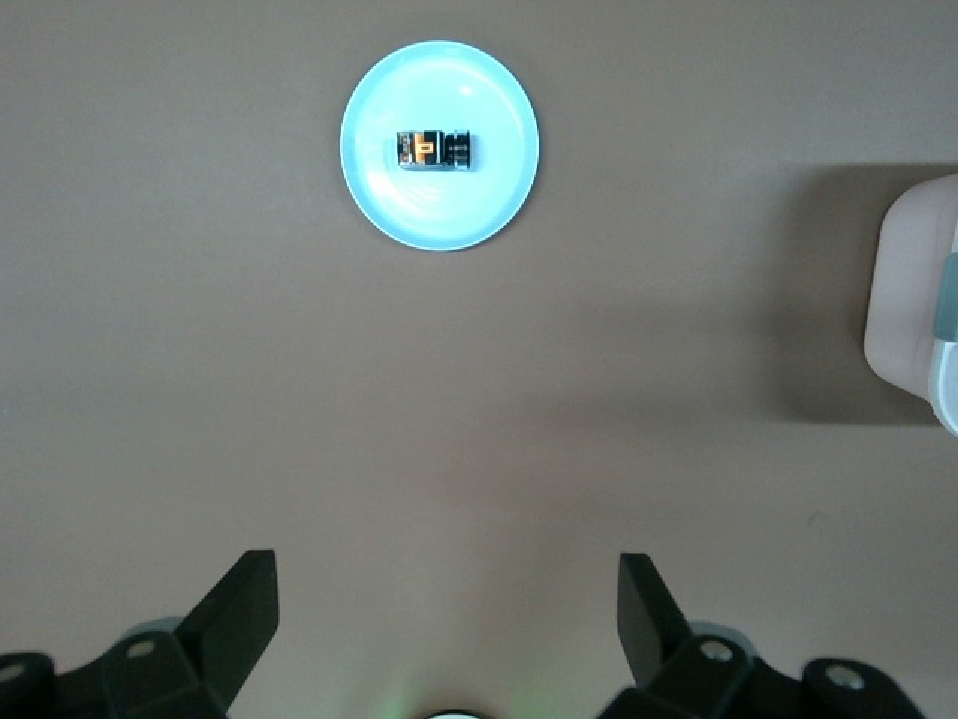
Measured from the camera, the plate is 22 in away.
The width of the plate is 7 in.
